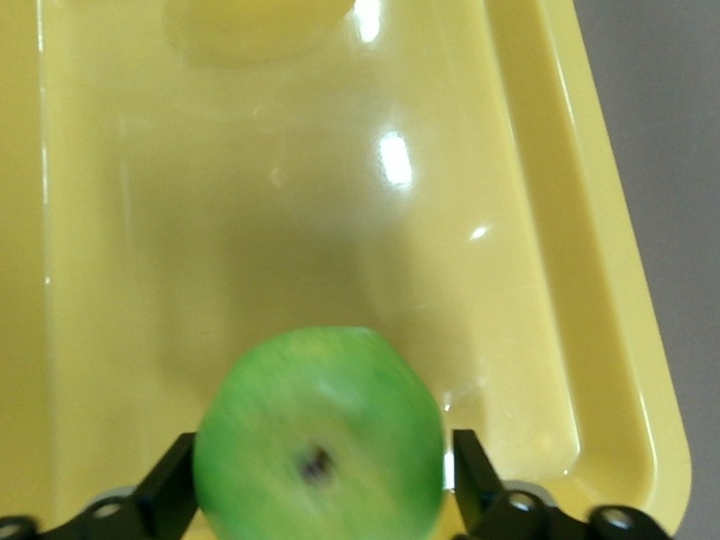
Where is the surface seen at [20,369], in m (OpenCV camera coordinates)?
(-0.134, 0.039, 0.178)

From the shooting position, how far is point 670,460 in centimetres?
15.4

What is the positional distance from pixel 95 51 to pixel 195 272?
0.121 m

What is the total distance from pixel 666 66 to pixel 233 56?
0.669ft

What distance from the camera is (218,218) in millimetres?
201

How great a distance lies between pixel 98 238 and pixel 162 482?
125 mm

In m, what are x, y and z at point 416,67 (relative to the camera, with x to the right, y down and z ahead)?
(0.026, -0.094, 0.214)

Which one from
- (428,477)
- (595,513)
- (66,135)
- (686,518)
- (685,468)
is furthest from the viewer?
(66,135)

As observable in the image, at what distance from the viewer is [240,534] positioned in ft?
0.375

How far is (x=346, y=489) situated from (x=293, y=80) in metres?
0.177

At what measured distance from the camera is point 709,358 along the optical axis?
188 millimetres

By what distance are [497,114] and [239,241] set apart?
129 mm

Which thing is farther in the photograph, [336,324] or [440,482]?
[336,324]

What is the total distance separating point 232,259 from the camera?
0.198 metres

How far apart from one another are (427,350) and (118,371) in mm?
129

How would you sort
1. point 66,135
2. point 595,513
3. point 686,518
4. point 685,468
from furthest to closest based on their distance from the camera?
point 66,135 → point 686,518 → point 685,468 → point 595,513

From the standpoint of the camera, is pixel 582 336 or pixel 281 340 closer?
pixel 281 340

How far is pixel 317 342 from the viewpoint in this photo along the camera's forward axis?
128 mm

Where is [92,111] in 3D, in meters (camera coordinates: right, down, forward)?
(-0.124, -0.074, 0.212)

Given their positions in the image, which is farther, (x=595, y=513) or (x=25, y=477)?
(x=25, y=477)

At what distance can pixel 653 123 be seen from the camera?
0.209 metres

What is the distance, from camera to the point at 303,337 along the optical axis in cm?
13.1

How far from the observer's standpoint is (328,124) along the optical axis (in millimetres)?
209
